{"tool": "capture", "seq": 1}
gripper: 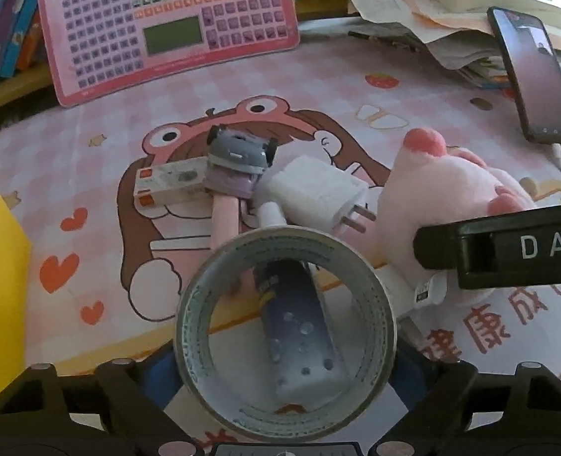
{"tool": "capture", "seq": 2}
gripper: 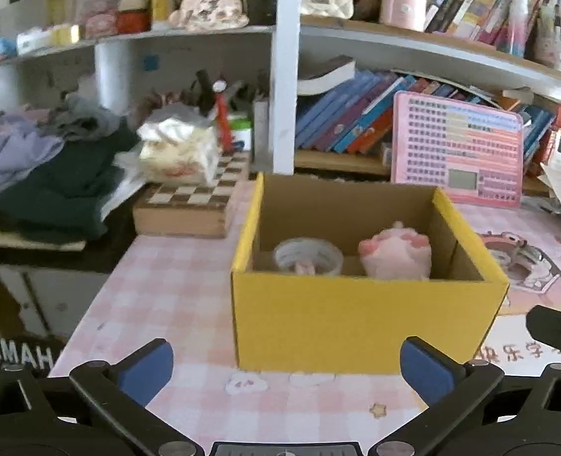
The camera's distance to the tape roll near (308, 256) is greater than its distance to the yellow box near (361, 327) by 16.6 cm.
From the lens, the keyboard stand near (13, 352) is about 79.0 cm away.
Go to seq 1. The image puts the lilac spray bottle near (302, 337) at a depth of 15.6 cm.
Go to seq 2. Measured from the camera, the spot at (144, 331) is 37.7 cm away.
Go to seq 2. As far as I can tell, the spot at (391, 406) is 30.2 cm from the camera.
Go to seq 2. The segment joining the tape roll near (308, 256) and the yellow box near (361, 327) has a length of 17.6 cm.
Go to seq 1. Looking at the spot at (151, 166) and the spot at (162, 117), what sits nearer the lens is the spot at (151, 166).
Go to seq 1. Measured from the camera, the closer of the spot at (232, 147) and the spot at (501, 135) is the spot at (232, 147).
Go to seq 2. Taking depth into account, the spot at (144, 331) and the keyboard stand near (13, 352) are 75.3 cm apart.
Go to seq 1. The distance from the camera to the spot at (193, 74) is 41.3 cm.
